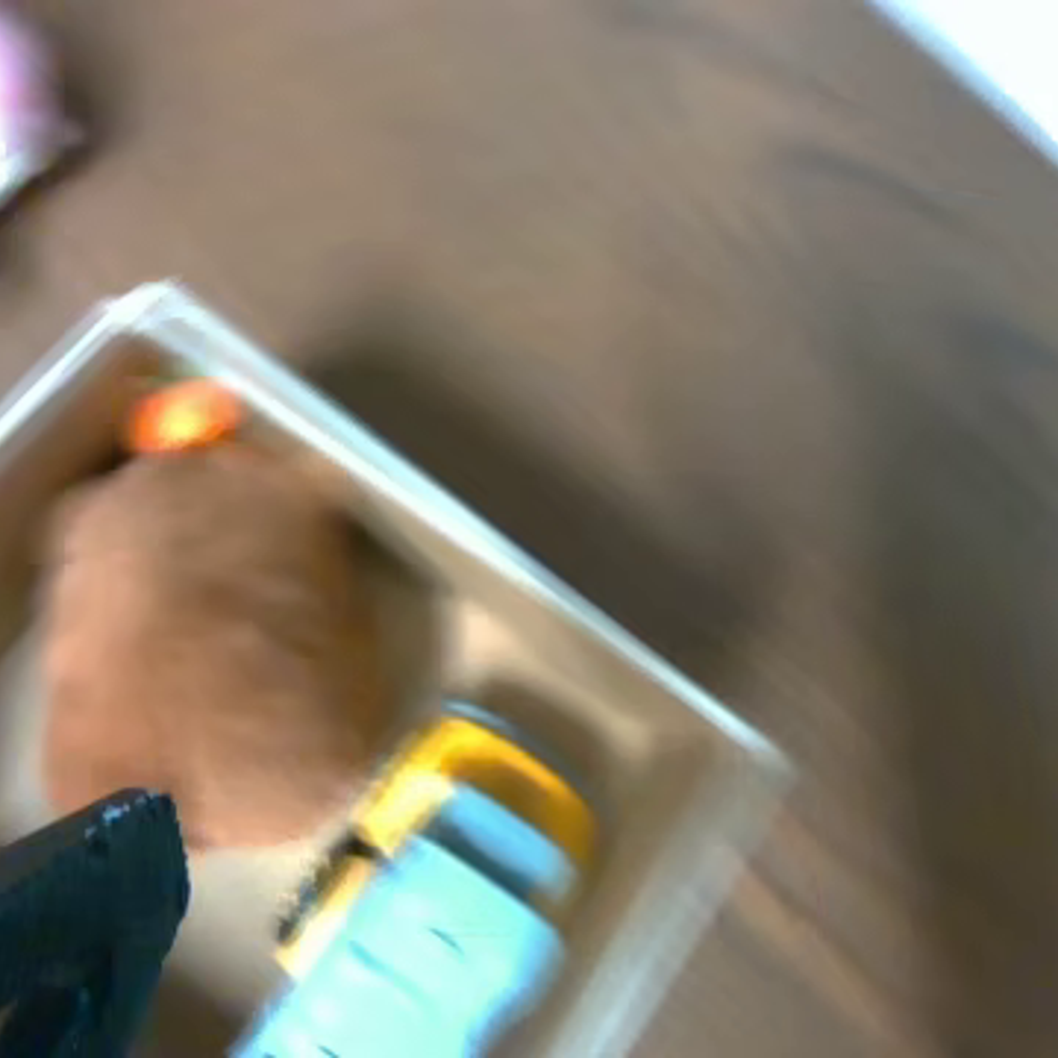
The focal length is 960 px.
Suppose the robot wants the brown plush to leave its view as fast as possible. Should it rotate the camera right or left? right
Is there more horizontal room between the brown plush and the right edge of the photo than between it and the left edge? yes
